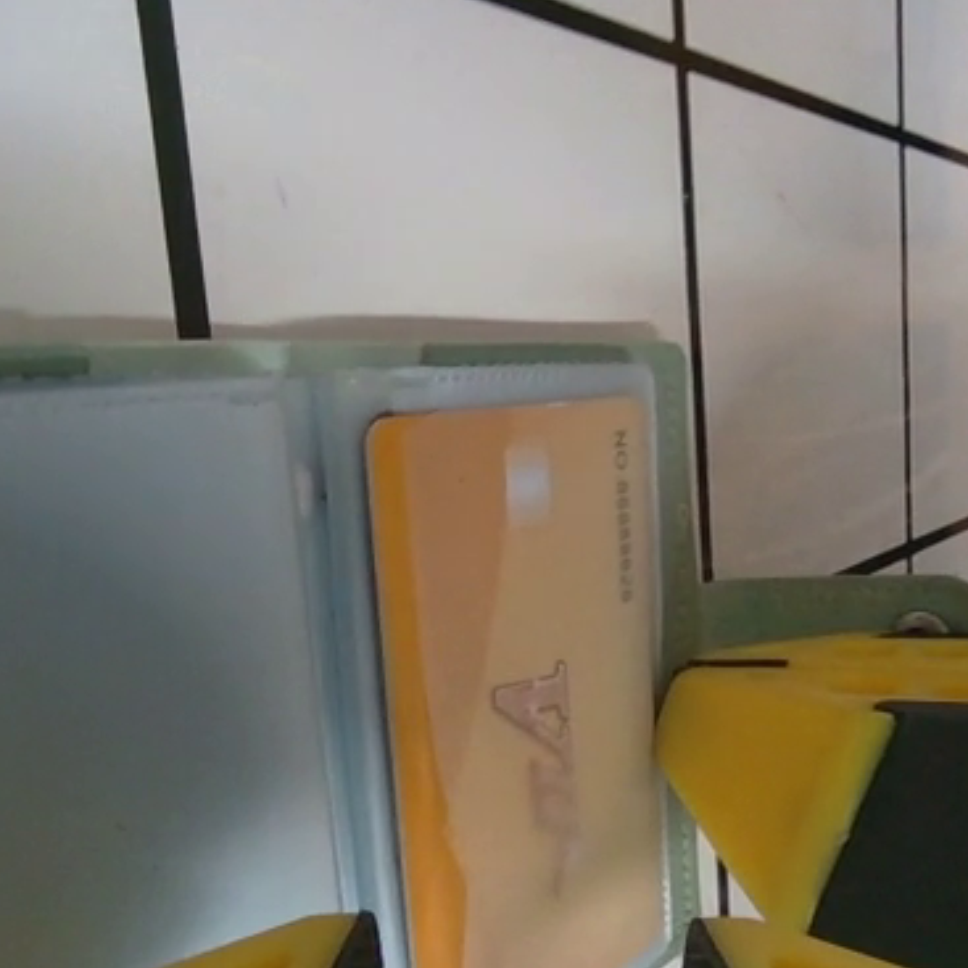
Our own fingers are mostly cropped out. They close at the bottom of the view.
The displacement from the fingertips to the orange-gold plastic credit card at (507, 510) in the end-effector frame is 0.1 inches to the left, 0.9 inches up and 2.1 inches forward.
